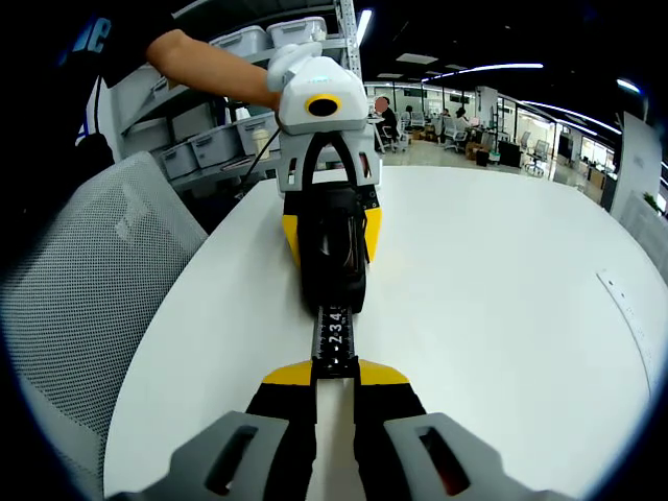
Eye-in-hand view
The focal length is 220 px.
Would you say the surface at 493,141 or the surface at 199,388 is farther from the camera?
The surface at 493,141
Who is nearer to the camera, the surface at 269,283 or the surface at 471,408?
The surface at 471,408
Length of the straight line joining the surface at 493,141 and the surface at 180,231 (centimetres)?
Roughly 503.9cm
